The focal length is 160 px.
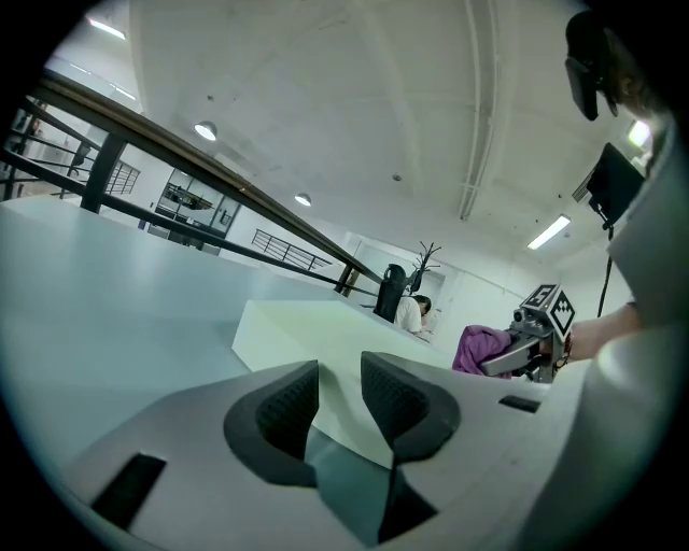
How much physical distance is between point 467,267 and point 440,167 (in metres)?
2.424

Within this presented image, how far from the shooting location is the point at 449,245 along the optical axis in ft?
12.069

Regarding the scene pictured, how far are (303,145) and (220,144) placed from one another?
290.2cm

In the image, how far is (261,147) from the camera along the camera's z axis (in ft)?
11.853

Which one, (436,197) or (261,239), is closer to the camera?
(436,197)

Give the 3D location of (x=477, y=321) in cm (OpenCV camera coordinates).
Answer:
(324.2, 111.5, 324.7)

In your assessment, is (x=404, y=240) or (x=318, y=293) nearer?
(x=318, y=293)

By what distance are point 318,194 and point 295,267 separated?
16.270 feet

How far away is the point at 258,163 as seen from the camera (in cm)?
431.9

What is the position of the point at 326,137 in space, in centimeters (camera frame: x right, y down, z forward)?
(-38.7, -298.1, 285.0)

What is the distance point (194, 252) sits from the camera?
342mm

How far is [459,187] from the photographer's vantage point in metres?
2.800

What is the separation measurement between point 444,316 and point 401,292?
10.235 ft

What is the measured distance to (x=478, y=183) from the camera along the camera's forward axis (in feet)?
7.473

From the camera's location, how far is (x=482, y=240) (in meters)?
3.328

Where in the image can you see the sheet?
(322, 334)

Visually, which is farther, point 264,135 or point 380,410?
point 264,135

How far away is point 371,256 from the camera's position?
16.098 feet
